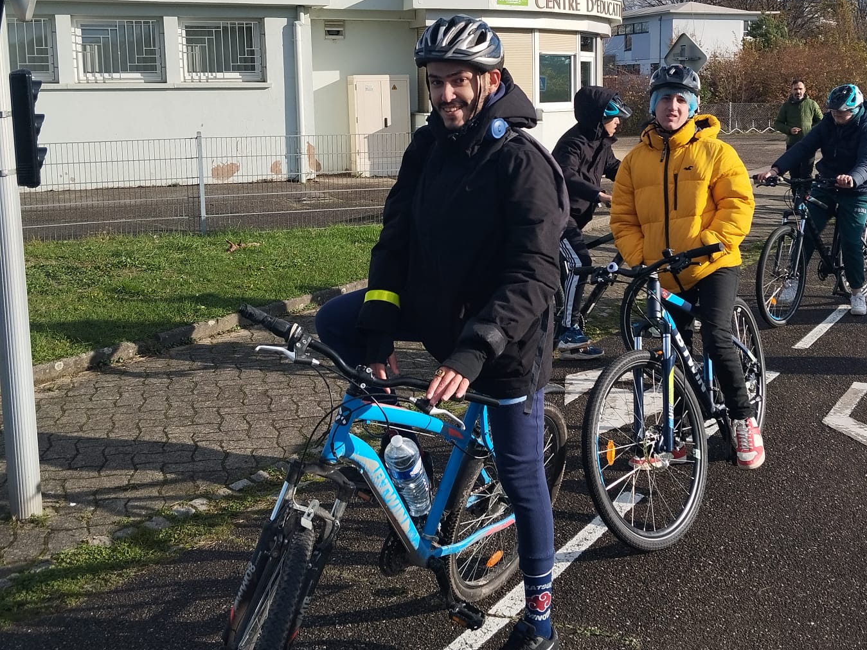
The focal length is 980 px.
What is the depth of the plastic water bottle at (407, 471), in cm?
329.3
